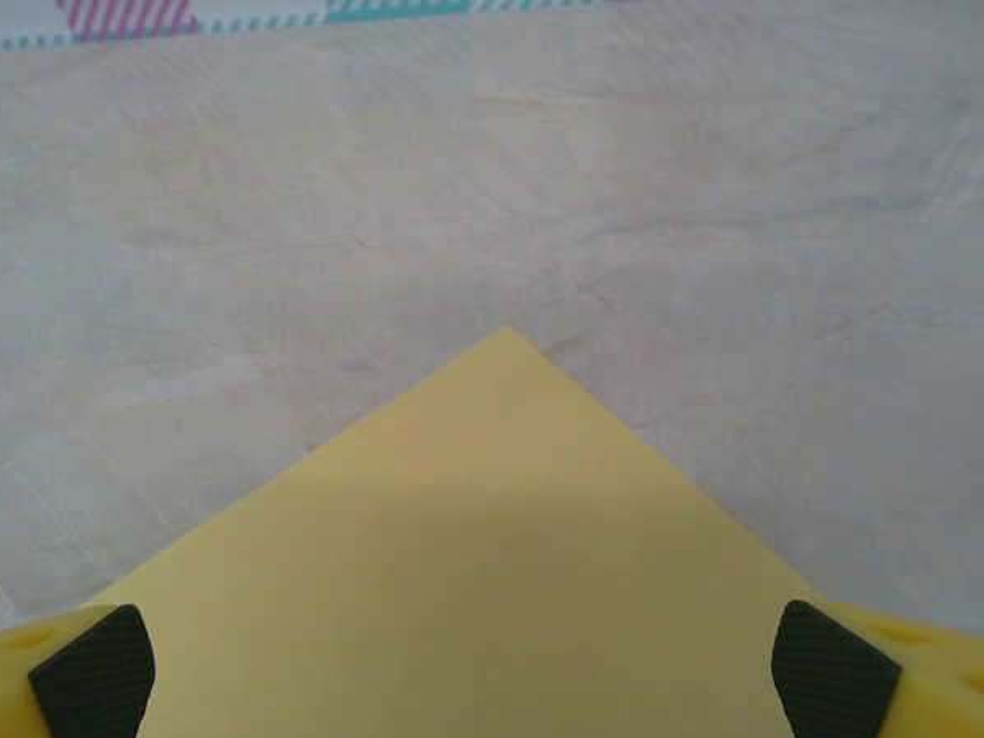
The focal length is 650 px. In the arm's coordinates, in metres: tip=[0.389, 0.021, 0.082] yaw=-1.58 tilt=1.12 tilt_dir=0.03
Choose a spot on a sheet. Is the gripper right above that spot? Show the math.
Sheet: at (493, 575)
Where the gripper would land: (490, 732)
Offset right in the picture ≈ 0.002 m
Offset up in the picture ≈ 0.037 m
Picture right, in the arm's axes = (cos(yaw), sin(yaw)) = (cos(-1.58), sin(-1.58)) = (-0.009, -1.000)
Picture up, in the arm's axes = (-sin(yaw), cos(yaw)) = (1.000, -0.009)
Move = offset right · picture right + offset up · picture up = 0.002 · (-0.009, -1.000) + 0.037 · (1.000, -0.009) = (0.037, -0.002) m
New position = tip + move = (0.389, 0.021) + (0.037, -0.002) = (0.426, 0.019) m
Length of the move = √(0.037² + (-0.002)²) = 0.037 m
Lined up (within 0.02 m)? 0.037 ≥ 0.02, so no
